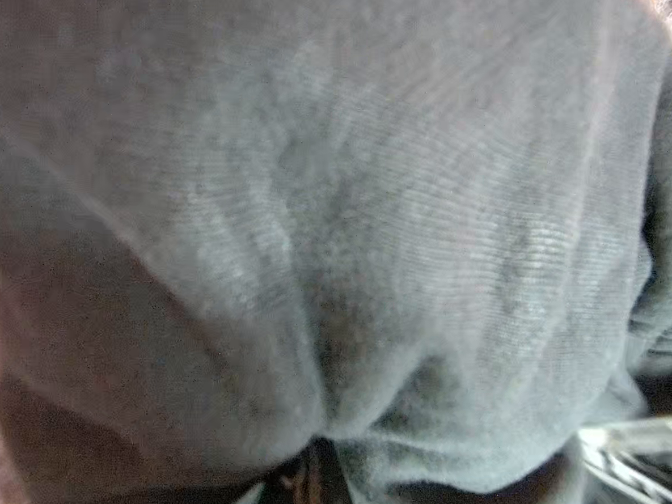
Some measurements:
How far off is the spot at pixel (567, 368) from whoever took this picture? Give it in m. The spot at pixel (567, 368) sits about 0.087 m away.
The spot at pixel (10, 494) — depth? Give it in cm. Somewhere near 7.7 cm.
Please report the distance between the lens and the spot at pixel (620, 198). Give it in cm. It's 8.1 cm away.
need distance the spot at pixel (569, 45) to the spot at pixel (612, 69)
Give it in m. Close to 0.016 m.
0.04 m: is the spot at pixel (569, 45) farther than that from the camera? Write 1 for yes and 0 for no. 1
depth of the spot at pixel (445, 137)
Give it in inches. Looks like 2.2 in.
